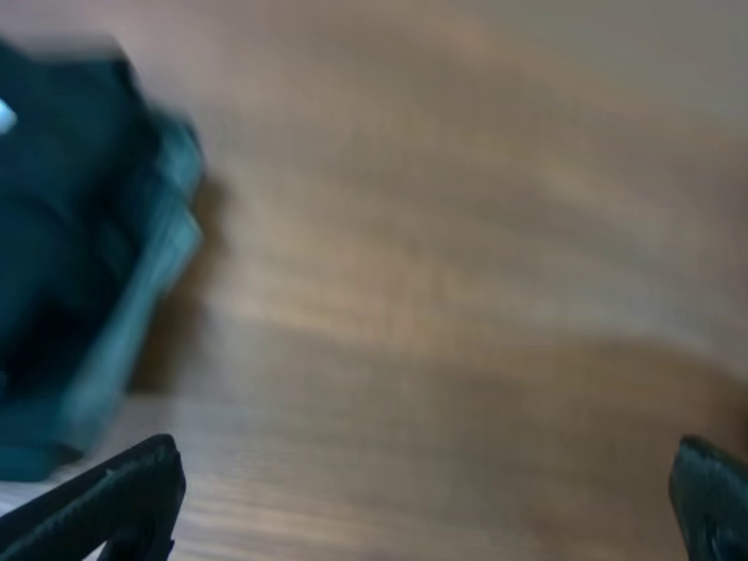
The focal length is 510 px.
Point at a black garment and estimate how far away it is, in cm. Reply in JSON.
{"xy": [39, 281], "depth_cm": 25.2}
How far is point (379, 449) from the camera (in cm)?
40.4
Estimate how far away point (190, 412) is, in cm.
36.4
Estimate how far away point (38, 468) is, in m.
0.277
